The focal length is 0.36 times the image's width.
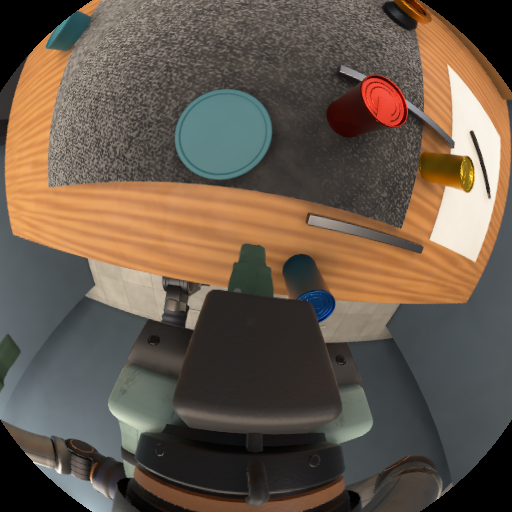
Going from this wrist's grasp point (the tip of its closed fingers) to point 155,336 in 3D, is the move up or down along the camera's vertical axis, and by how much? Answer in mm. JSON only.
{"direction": "down", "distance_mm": 31}

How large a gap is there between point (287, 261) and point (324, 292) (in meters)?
0.08

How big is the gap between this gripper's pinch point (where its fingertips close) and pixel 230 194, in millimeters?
79

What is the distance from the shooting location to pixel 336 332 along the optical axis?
1388 mm

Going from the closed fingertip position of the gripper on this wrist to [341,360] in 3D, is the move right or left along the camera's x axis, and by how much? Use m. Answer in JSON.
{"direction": "right", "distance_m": 0.035}

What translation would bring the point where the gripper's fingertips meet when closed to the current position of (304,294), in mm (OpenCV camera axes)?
(49, 39, -4)

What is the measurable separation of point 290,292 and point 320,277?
0.04 metres

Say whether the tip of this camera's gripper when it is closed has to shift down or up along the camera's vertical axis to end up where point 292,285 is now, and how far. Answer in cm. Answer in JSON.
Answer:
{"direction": "down", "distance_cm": 3.5}

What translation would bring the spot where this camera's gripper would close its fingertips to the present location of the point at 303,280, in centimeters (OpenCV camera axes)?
(5.2, 2.8, 1.5)

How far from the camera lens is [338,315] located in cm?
129.1

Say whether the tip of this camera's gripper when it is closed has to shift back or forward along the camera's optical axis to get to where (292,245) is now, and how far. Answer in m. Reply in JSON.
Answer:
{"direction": "forward", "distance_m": 0.060}

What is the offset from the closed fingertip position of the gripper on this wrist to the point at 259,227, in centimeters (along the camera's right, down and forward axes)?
(0.8, -3.1, 5.0)

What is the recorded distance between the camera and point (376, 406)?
2.741 ft

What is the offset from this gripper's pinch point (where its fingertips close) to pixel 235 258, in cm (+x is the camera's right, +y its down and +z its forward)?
(-2.3, 0.6, 6.9)

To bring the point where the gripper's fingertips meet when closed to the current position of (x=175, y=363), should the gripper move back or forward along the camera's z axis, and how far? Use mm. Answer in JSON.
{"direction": "back", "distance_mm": 123}

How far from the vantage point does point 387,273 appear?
0.813 feet

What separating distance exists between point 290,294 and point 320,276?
0.04m

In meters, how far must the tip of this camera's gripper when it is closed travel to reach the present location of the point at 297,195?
0.09

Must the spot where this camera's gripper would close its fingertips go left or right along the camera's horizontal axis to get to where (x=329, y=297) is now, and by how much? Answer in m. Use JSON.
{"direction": "right", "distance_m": 0.077}

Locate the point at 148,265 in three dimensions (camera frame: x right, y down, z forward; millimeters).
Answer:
(-163, 14, 245)
